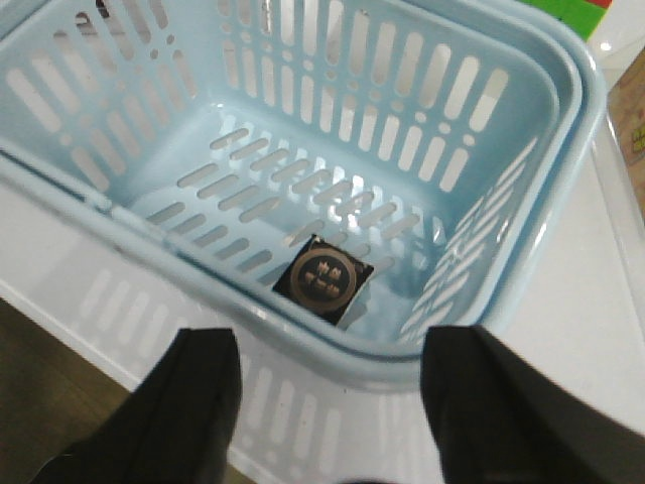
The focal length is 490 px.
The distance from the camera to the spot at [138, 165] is 418 millimetres.
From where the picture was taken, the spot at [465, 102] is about 326 millimetres away.
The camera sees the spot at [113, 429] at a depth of 80 millimetres.
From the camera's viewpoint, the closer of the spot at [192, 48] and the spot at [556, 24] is the spot at [556, 24].
